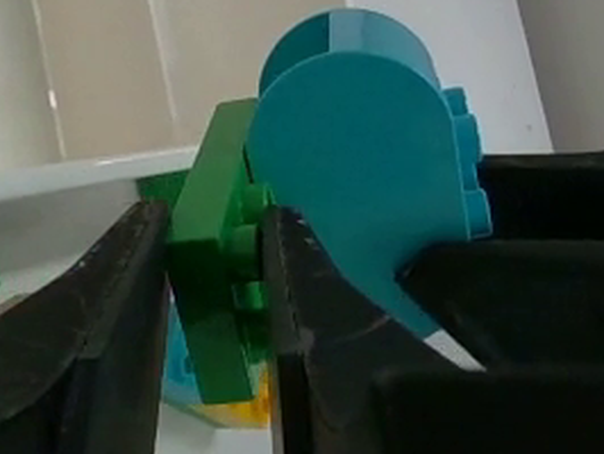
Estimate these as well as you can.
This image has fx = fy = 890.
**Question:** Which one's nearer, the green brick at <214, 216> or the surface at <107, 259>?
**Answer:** The surface at <107, 259>

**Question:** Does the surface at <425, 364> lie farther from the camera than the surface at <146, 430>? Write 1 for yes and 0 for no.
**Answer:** 0

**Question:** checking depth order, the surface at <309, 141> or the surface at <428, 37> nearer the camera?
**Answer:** The surface at <309, 141>

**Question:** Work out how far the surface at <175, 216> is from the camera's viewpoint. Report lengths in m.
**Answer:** 0.145 m

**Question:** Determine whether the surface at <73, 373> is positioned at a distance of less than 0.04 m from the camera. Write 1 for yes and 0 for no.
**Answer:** 0

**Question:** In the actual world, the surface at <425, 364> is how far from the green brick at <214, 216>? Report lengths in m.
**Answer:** 0.065 m

